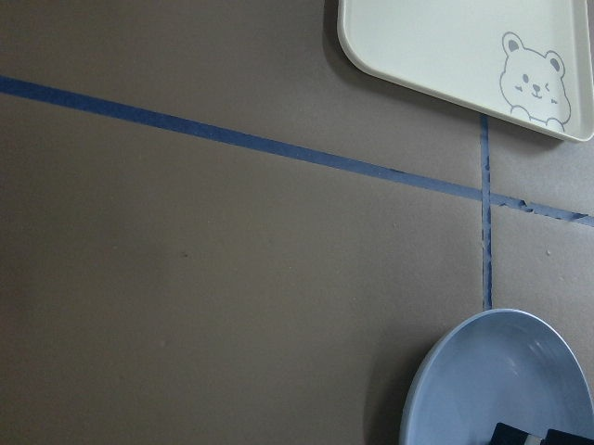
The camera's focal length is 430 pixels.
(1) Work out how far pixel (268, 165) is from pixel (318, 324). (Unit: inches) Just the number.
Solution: 4.5
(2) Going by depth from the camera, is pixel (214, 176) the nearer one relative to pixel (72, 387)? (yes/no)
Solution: no
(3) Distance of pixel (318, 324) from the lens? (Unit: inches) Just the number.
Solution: 11.7
